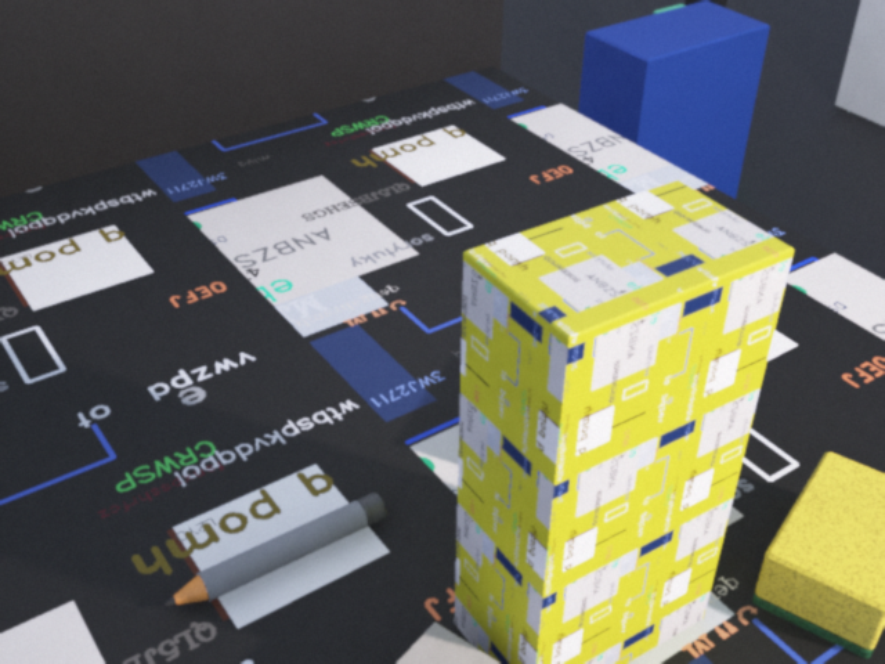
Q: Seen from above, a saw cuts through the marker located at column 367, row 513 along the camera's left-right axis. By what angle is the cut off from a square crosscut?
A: 56°
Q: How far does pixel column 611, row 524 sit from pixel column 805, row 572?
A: 141 millimetres
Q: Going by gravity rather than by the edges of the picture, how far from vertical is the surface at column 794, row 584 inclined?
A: 0°
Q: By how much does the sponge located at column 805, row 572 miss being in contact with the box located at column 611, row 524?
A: 30 millimetres
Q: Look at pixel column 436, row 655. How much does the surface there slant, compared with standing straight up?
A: 90°
